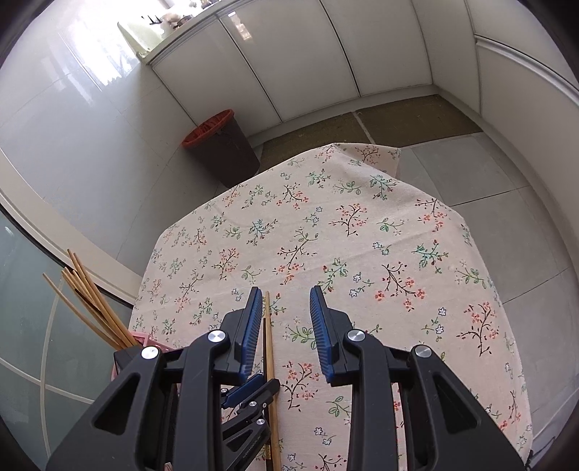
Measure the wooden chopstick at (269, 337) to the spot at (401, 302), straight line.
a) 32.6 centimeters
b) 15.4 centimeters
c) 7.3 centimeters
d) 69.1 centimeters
b
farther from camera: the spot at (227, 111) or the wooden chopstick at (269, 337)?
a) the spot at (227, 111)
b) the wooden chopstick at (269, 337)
a
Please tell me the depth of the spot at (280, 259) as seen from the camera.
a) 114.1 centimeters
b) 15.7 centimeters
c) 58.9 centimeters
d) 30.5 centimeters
d
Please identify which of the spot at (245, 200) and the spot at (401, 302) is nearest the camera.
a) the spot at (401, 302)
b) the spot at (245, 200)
a
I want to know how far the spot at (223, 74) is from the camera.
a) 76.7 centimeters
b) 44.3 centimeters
a
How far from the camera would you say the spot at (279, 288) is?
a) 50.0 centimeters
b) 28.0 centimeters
b
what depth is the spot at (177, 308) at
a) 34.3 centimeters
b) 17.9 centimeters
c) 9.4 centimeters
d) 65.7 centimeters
a
